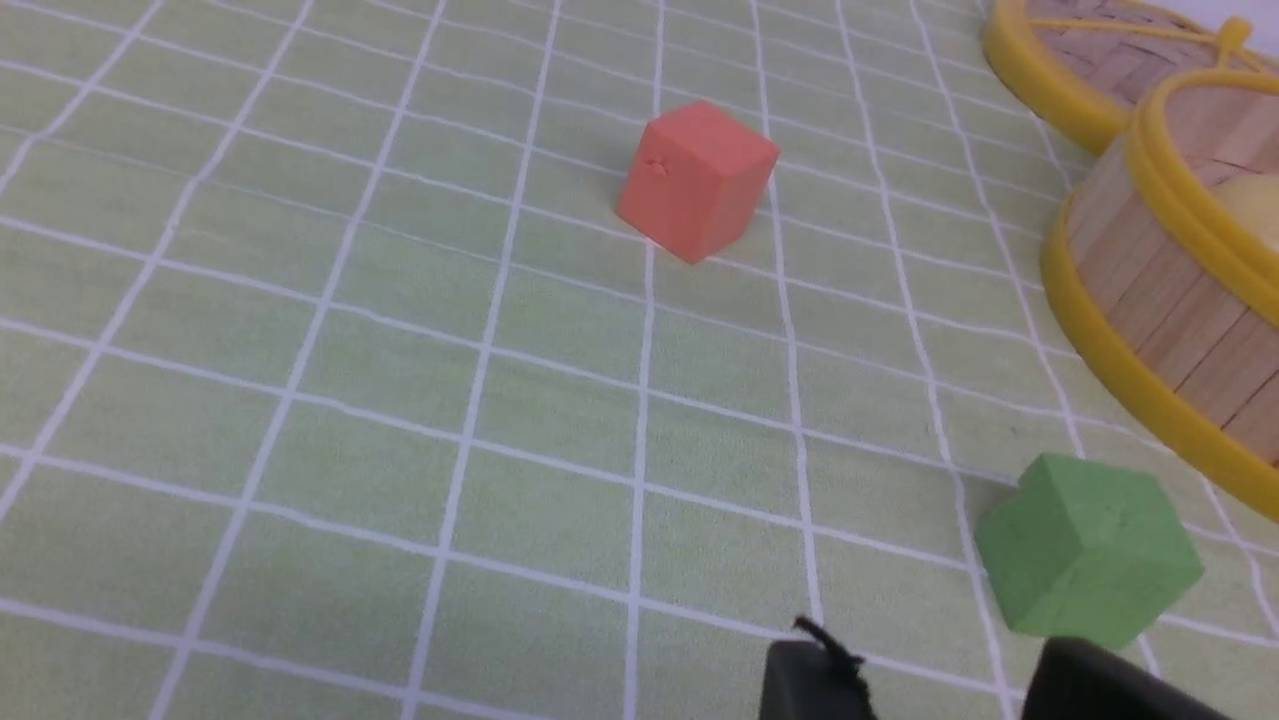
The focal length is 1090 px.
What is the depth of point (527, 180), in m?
0.381
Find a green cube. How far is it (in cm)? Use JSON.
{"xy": [1086, 560], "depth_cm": 26.6}
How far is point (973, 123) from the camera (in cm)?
51.1
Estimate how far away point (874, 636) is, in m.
0.274
